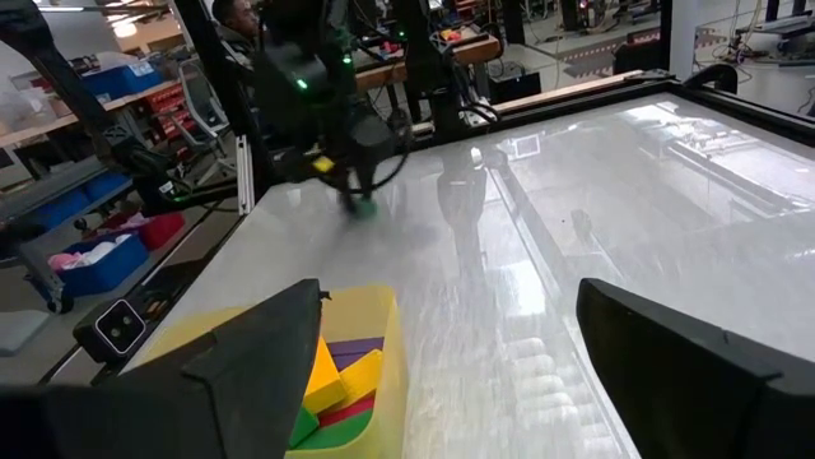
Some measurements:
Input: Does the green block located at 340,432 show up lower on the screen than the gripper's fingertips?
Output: yes
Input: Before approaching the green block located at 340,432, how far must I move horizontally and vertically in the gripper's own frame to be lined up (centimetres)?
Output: 4.8 to the left, then 13.3 down
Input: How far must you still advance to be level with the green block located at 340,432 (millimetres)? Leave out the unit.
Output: 84
